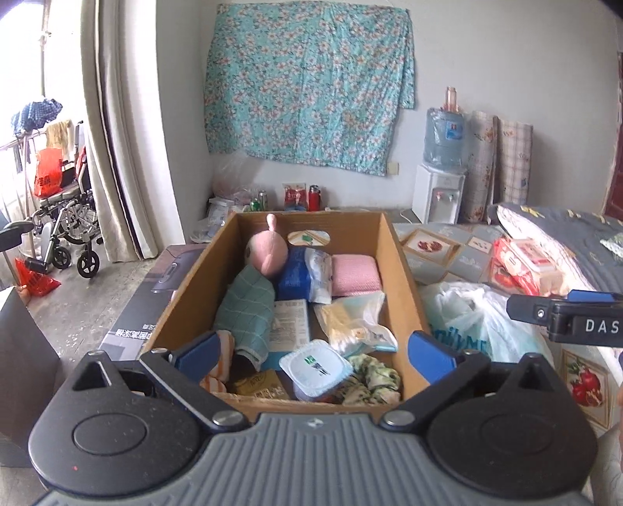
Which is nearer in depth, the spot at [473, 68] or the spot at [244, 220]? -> spot at [244, 220]
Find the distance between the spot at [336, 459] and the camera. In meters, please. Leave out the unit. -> 0.05
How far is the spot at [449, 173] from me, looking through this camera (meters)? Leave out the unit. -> 1.64
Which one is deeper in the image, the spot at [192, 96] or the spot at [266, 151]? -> spot at [266, 151]
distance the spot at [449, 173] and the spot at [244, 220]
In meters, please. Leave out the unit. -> 1.55
